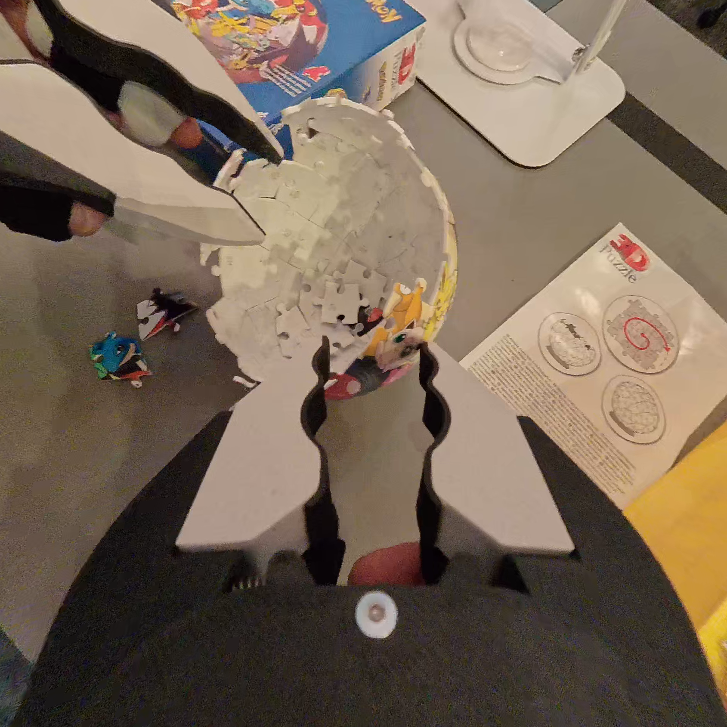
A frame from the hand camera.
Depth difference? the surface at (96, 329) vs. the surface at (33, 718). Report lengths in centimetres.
about 18.7cm
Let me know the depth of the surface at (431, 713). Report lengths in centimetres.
about 3.9cm
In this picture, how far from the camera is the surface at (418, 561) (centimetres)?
about 19.1cm
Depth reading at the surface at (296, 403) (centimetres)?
about 9.7cm
